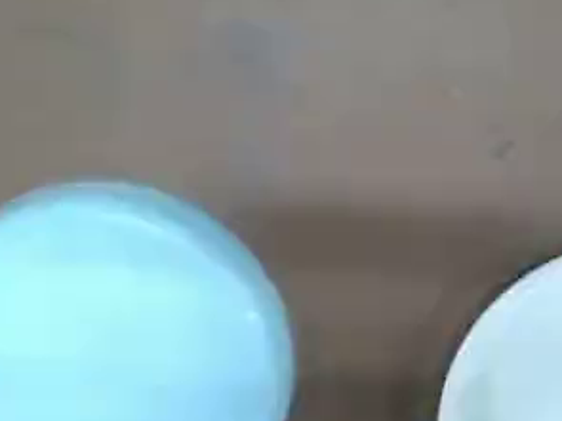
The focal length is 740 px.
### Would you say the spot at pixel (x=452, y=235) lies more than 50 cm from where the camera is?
No.

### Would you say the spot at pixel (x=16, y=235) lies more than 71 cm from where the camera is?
No.

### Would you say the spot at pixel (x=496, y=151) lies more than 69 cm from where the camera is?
No.

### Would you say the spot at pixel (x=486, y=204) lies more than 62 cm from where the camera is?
No.

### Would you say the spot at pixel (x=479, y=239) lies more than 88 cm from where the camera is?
No.

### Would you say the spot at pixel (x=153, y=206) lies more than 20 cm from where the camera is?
Yes.

